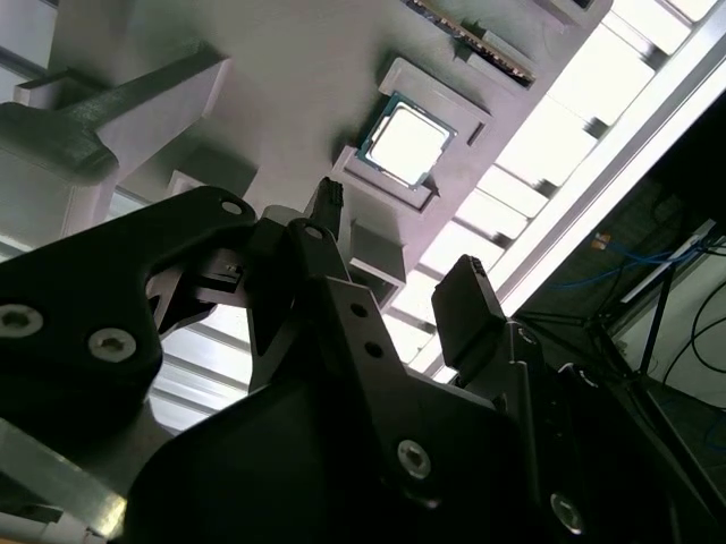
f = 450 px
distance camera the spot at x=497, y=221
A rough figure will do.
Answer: Roughly 27 cm
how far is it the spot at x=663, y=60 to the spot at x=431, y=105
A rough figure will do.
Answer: Roughly 12 cm
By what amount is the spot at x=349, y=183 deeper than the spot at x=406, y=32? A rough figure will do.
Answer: Roughly 4 cm
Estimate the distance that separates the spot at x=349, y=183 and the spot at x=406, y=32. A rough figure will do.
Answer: Roughly 8 cm
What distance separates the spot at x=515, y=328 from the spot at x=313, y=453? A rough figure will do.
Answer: Roughly 7 cm
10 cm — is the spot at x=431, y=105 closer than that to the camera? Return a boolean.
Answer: False
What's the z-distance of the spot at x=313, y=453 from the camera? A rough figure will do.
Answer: Roughly 7 cm
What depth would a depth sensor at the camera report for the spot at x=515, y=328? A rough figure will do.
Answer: Roughly 12 cm
